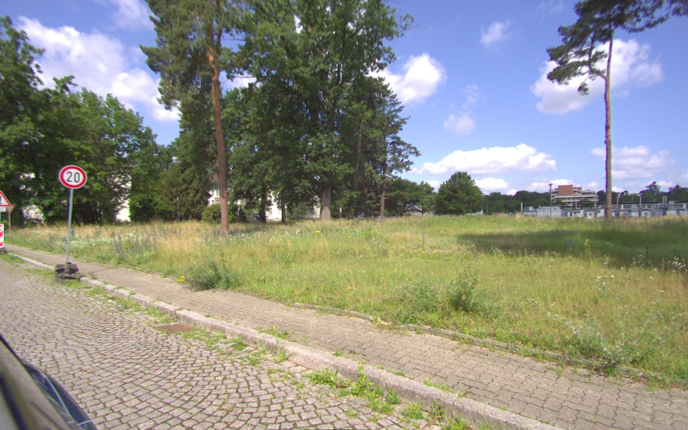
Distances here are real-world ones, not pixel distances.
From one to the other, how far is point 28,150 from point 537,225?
4316 centimetres

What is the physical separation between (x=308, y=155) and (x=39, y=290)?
25.4 m

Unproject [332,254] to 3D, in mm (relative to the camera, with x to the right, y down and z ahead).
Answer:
(-217, 1403, 12776)

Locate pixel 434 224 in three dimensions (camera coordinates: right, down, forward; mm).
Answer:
(8620, 889, 32043)

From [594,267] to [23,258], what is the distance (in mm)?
21233

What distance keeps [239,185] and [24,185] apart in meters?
25.0

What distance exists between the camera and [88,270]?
1128 cm

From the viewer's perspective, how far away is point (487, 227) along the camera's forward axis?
28230 millimetres

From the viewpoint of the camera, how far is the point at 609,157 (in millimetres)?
32759

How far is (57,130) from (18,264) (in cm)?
2484

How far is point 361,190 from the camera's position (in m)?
44.3

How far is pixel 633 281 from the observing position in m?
6.41

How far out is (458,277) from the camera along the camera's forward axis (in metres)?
7.66

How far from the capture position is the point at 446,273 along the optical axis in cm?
819

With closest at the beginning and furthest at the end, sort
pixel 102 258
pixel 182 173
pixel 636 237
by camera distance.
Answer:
pixel 102 258
pixel 636 237
pixel 182 173

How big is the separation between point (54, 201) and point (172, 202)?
132 ft

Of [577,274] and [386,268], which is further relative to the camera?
[386,268]

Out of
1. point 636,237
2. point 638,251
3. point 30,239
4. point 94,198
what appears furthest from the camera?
point 94,198

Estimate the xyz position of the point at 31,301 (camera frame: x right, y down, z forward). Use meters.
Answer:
(-6.20, 1.72, 7.22)

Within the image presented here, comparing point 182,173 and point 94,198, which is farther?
point 182,173

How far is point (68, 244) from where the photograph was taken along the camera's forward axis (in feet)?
55.2

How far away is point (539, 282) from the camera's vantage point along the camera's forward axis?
271 inches

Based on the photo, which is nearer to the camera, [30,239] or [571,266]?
[571,266]
